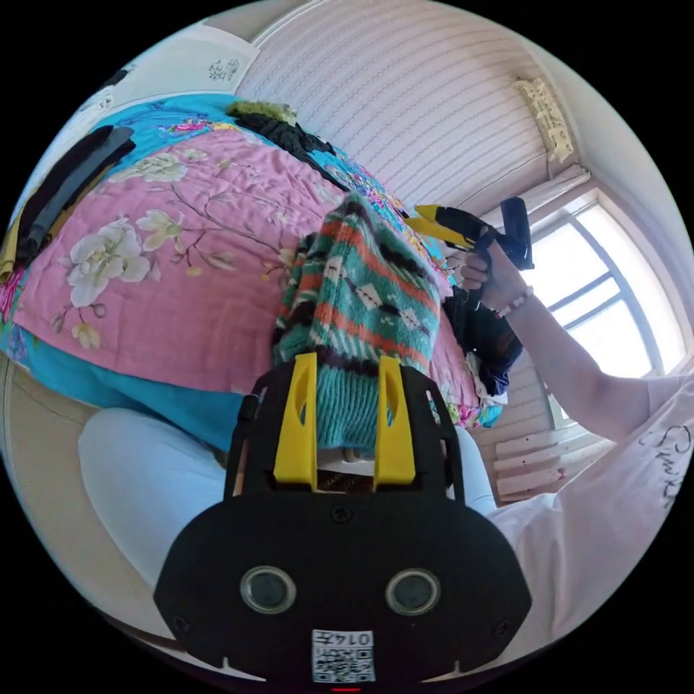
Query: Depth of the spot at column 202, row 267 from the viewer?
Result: 215 mm
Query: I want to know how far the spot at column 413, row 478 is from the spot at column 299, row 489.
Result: 39 mm
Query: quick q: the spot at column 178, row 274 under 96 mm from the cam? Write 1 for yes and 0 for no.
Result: 0
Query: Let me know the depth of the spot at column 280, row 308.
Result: 280 mm
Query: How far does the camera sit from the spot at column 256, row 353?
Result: 247 mm
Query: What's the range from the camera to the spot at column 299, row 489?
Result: 59 mm
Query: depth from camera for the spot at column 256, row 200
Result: 326 mm
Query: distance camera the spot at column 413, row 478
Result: 61 mm
